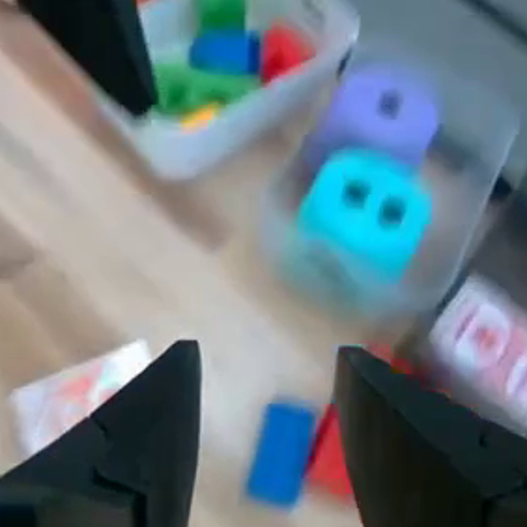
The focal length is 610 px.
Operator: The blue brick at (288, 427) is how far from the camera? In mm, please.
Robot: 407 mm.
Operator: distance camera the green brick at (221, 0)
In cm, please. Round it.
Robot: 50 cm.
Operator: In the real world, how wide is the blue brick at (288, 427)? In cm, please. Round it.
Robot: 3 cm.
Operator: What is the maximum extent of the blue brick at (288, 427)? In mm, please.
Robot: 66 mm.
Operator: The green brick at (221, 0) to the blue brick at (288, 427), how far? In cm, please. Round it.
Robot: 35 cm.
